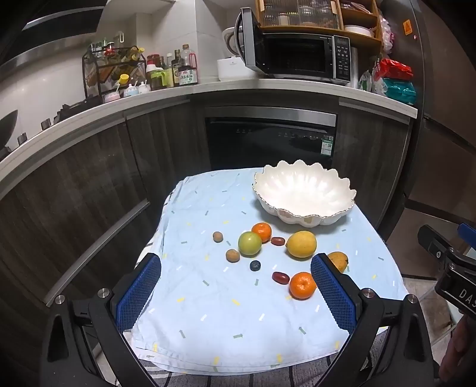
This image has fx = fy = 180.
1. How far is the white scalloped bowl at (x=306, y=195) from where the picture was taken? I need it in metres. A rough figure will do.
0.52 metres
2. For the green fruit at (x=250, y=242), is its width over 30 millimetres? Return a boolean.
true
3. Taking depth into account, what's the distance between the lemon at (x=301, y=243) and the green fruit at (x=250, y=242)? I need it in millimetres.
100 millimetres
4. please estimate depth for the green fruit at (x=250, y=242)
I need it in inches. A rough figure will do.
14 inches
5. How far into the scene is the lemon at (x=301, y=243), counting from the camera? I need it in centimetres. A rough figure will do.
33 centimetres
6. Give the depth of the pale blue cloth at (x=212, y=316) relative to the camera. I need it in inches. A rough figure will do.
10 inches
